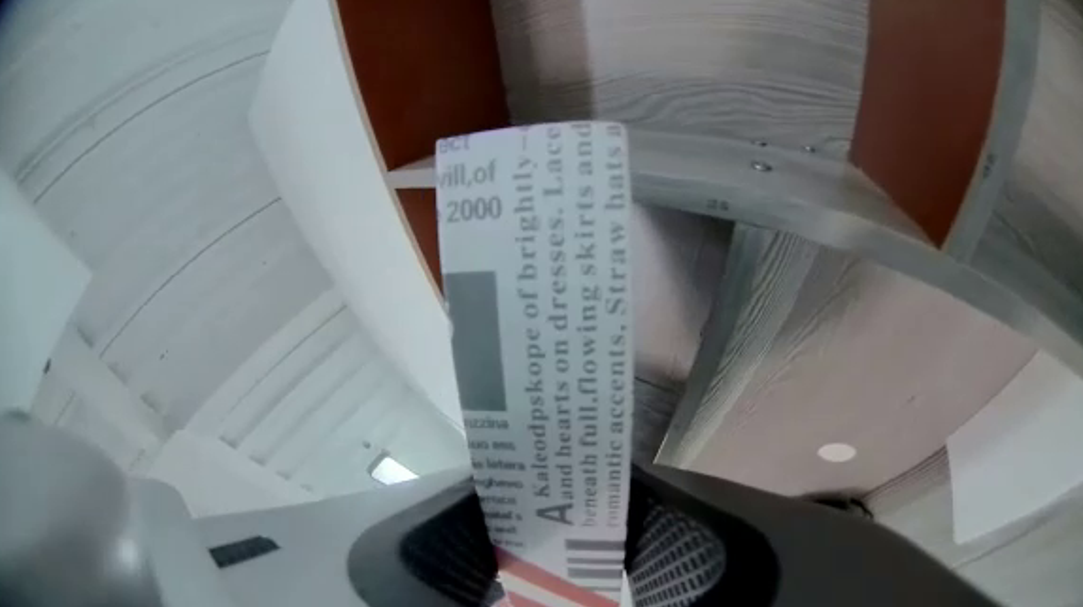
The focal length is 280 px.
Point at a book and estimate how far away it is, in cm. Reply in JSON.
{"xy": [533, 327], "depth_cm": 6.2}
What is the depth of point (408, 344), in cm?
110.8
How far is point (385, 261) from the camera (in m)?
0.67
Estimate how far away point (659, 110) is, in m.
0.17
